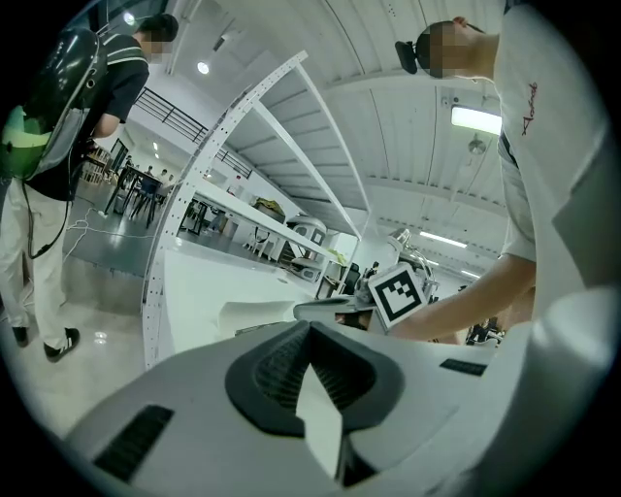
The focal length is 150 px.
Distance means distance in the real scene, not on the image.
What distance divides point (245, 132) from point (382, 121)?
1.845 metres

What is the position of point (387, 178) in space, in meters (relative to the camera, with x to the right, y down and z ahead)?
(1.541, -1.351, 2.539)

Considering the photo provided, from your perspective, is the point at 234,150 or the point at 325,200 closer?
the point at 234,150

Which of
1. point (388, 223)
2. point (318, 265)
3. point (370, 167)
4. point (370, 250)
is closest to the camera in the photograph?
point (318, 265)

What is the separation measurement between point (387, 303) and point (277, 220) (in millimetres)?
1092

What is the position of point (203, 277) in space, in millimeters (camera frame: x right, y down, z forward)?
(-298, 87, 354)

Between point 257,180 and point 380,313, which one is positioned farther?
point 257,180

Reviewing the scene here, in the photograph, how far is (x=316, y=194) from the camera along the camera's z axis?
1.205 metres

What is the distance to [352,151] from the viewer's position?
2.180 meters

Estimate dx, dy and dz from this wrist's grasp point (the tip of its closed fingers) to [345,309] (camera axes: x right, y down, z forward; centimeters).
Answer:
(4.1, 3.2, 7.5)

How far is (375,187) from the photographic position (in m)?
2.985

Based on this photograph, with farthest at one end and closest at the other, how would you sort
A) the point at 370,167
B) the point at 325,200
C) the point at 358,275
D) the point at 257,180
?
1. the point at 257,180
2. the point at 358,275
3. the point at 370,167
4. the point at 325,200

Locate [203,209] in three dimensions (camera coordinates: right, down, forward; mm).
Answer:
(-2558, -897, 3019)

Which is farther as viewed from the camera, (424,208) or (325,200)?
(424,208)

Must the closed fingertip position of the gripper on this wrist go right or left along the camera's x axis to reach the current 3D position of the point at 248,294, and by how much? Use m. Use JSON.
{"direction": "left", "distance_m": 0.185}

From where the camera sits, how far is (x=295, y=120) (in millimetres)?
927

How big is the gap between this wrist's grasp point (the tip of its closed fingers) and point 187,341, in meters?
0.187

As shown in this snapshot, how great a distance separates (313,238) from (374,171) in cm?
221.8

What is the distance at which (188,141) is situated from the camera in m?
3.945

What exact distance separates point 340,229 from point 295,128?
1313 millimetres

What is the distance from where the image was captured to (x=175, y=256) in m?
0.362

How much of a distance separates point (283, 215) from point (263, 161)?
0.460 m

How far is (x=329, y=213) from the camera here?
1486 mm

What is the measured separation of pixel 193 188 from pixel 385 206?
160.36 inches

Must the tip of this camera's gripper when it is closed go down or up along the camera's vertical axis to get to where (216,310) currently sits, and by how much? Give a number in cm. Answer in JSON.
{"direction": "down", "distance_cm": 7.3}

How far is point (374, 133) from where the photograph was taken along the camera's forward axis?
1.717m

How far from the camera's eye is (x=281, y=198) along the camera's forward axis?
4765 millimetres
